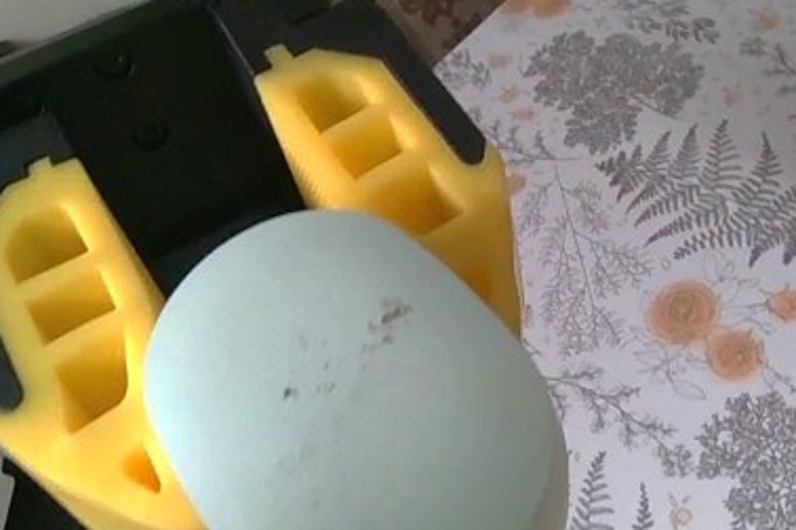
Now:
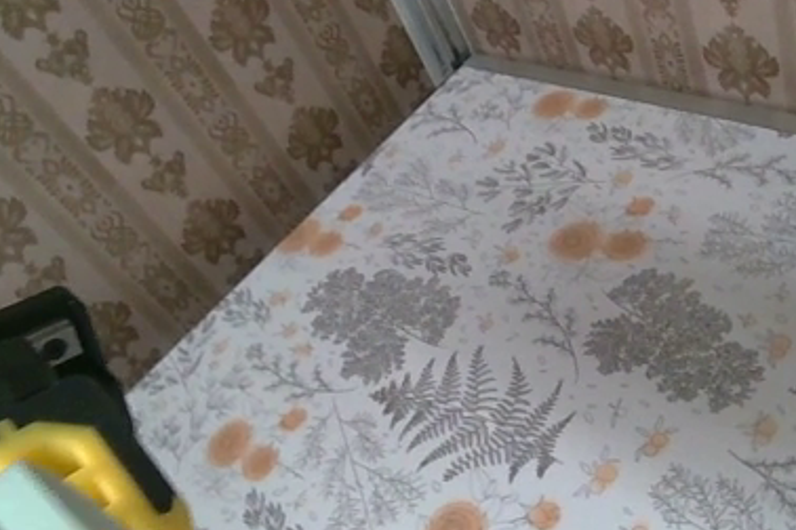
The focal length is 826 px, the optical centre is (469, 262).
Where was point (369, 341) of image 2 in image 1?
[597, 109]
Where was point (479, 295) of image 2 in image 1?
[726, 64]
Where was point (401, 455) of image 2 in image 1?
[627, 229]
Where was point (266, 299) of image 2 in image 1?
[486, 61]
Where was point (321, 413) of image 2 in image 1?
[541, 180]
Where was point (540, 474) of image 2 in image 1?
[786, 260]
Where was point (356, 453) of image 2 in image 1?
[578, 223]
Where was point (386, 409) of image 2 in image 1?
[613, 180]
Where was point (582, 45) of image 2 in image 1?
out of view
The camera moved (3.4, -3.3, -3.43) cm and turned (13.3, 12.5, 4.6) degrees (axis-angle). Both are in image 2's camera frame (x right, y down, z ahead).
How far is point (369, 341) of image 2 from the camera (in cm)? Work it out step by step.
Match in image 1: (597, 109)
Lens distortion: small
Without the rotation = (597, 109) rotated by (-13.3, -12.5, -4.6) degrees = (410, 301)
Disparity in x = 410 - 369 = 41 px
Pixels from centre = 410 - 469 = -59 px
Depth = (focal length · move right - pixels from centre · move ahead) / disparity = (826 · 3.4 - (-59) · (-3.43)) / 41 = (2808.4 - 202.37) / 41 = 2606.03 / 41 = 63.6 cm
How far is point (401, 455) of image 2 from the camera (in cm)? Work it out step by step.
Match in image 1: (627, 229)
Lens distortion: small
Without the rotation = (627, 229) rotated by (-13.3, -12.5, -4.6) degrees = (450, 417)
Disparity in x = 450 - 401 = 49 px
Pixels from centre = 450 - 469 = -19 px
Depth = (focal length · move right - pixels from centre · move ahead) / disparity = (826 · 3.4 - (-19) · (-3.43)) / 49 = (2808.4 - 65.17) / 49 = 2743.23 / 49 = 56.0 cm
